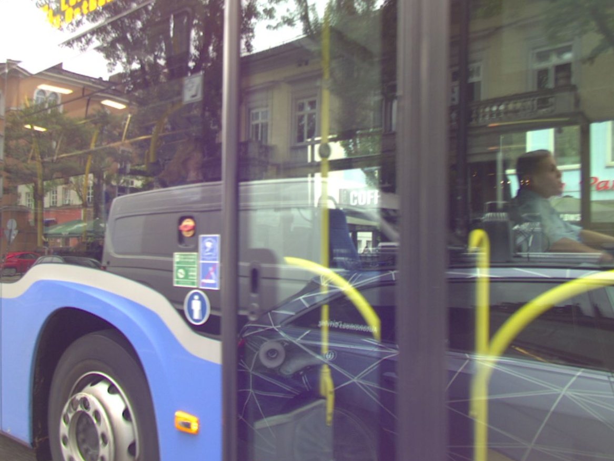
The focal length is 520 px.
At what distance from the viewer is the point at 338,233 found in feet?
5.27

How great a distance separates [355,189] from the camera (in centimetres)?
156

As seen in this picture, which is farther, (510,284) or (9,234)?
(9,234)

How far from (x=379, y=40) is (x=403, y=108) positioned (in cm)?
21

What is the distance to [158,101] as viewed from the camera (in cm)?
202

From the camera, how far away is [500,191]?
325 centimetres

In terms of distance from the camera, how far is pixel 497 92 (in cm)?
334

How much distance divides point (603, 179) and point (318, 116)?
31.1 inches

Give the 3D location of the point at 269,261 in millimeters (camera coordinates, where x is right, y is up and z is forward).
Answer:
(-180, -140, 2434)

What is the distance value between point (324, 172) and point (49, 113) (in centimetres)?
179

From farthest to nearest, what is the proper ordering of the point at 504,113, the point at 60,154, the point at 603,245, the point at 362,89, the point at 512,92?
1. the point at 60,154
2. the point at 504,113
3. the point at 512,92
4. the point at 362,89
5. the point at 603,245

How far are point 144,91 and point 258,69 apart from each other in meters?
0.58

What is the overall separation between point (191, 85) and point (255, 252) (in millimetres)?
661

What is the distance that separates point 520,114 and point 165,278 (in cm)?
364

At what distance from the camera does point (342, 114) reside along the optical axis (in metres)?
1.57

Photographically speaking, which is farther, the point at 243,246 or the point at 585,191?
the point at 243,246

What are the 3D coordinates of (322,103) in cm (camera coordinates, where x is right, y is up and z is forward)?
(4, 37, 162)

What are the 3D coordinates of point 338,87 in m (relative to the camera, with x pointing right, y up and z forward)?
(0.08, 0.41, 1.58)

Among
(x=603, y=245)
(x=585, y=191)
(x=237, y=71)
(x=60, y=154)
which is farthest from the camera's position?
(x=60, y=154)

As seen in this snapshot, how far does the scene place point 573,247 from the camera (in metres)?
1.28

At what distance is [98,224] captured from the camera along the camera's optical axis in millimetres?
2698

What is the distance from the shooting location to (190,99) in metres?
1.96

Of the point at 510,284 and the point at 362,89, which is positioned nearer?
the point at 362,89
